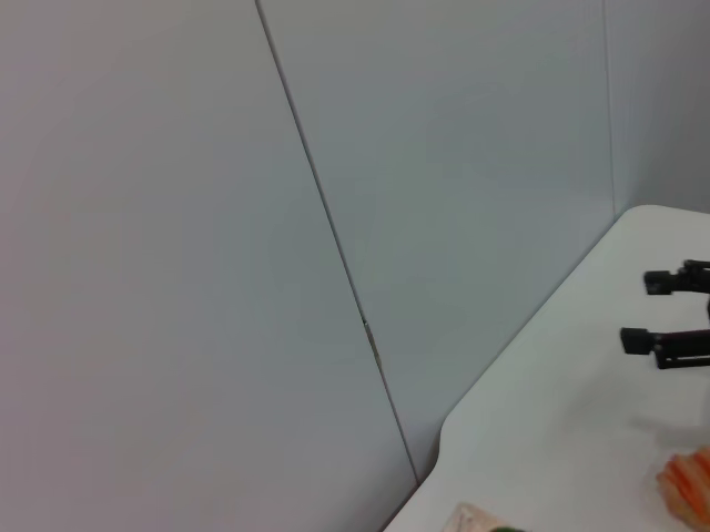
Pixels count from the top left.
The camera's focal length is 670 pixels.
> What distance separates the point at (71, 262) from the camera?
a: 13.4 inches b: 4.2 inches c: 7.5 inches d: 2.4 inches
a
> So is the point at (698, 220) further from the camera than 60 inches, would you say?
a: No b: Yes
a
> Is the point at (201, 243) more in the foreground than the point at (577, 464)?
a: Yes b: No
a
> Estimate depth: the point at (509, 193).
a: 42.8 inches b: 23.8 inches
b
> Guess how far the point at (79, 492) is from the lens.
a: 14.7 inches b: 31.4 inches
a
